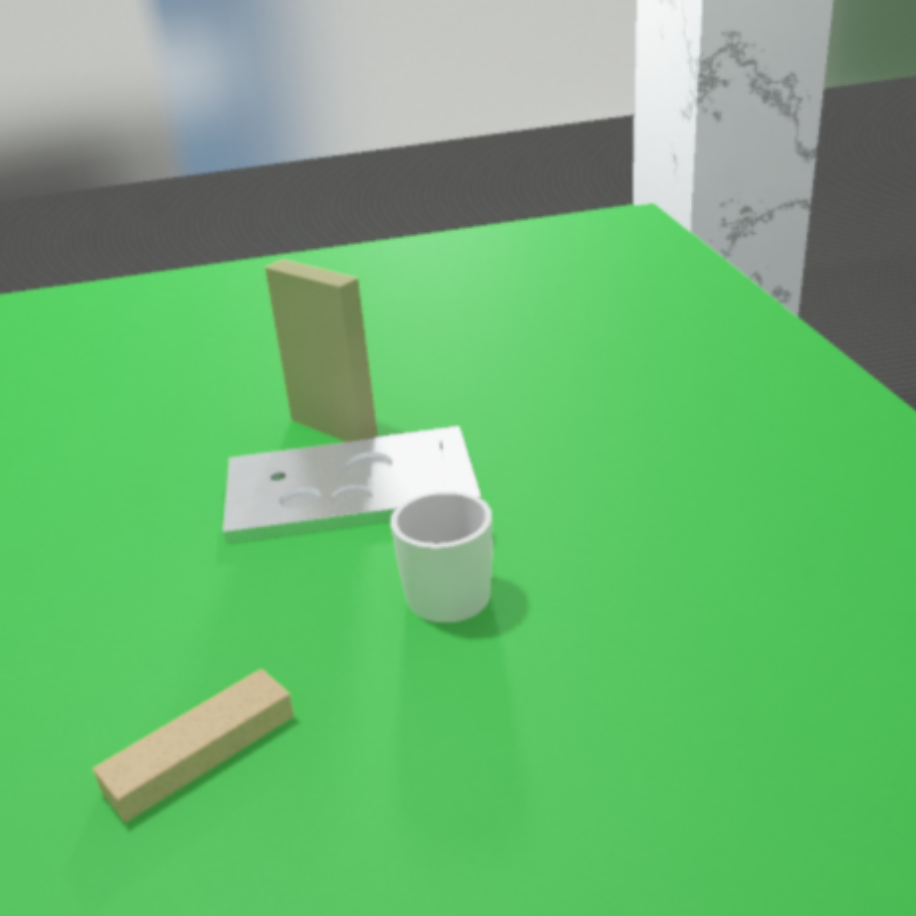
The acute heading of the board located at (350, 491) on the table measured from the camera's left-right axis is 8°.
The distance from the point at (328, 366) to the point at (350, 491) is 13 centimeters.
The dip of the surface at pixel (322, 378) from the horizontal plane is 90°.
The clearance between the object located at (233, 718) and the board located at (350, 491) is 19 centimeters.
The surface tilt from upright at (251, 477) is 90°.
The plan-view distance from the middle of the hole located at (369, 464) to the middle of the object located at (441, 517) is 19 centimeters.
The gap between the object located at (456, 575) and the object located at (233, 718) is 12 centimeters.
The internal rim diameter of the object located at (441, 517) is 6 centimeters.
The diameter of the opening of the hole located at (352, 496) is 4 centimeters.
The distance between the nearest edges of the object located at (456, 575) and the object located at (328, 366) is 21 centimeters.
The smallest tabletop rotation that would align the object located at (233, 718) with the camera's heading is 50°.
